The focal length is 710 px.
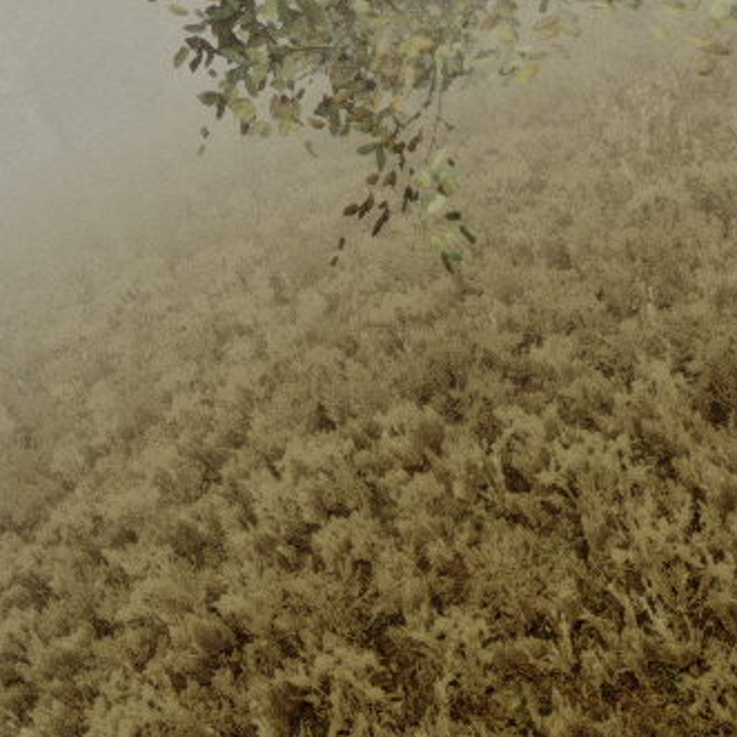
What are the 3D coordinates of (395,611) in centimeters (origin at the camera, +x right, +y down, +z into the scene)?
(14, 157, 495)

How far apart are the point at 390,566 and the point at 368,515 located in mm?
686

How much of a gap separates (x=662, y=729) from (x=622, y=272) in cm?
369

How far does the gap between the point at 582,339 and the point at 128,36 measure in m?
31.2

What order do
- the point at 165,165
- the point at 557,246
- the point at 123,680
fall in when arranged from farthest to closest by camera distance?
1. the point at 165,165
2. the point at 557,246
3. the point at 123,680

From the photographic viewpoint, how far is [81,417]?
9368 mm

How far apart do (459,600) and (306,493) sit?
1471 mm

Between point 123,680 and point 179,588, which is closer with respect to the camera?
point 123,680

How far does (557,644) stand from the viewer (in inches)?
181

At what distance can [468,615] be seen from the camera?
4.42 meters

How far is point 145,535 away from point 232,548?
81 centimetres

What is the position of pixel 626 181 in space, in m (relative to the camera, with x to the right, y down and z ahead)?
(2.66, -2.00, 7.78)

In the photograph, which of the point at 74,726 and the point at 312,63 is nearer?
the point at 74,726

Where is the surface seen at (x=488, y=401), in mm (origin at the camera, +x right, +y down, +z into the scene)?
(991, 258, 6432)

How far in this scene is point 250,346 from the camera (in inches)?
343

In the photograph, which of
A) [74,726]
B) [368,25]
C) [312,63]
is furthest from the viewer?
[312,63]

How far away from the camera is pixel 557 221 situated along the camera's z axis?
8.63 m

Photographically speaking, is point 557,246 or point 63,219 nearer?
point 557,246

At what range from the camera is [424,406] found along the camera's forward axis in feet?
21.0

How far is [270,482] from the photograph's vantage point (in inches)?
239

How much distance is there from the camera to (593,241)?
7210 mm

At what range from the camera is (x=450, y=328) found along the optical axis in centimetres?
714
